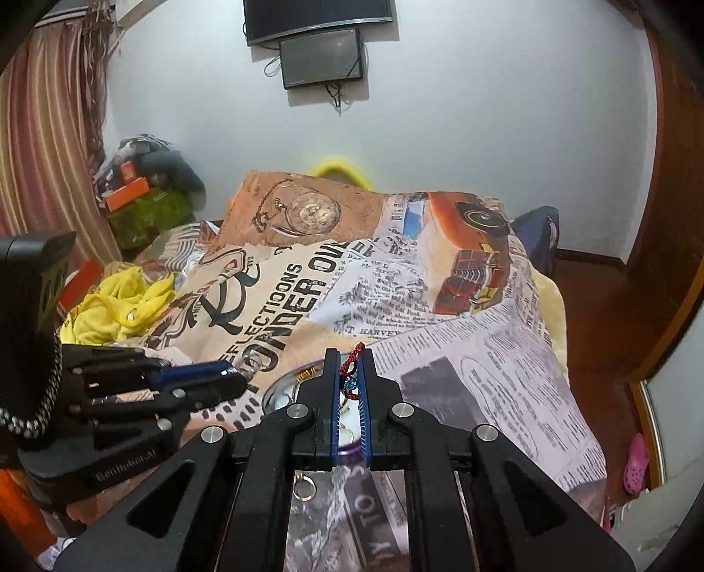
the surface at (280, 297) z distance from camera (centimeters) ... 37
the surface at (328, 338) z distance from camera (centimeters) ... 32
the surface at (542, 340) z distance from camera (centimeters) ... 30
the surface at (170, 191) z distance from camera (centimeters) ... 138
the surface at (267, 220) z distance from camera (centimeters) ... 61
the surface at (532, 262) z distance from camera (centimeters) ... 108
